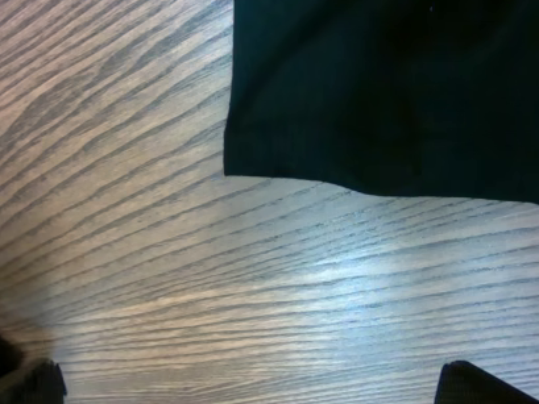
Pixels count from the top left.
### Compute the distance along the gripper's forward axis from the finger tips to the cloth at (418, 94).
around 7.6 cm

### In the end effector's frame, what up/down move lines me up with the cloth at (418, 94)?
up 5.2 cm

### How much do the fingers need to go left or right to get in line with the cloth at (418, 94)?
right 5.6 cm

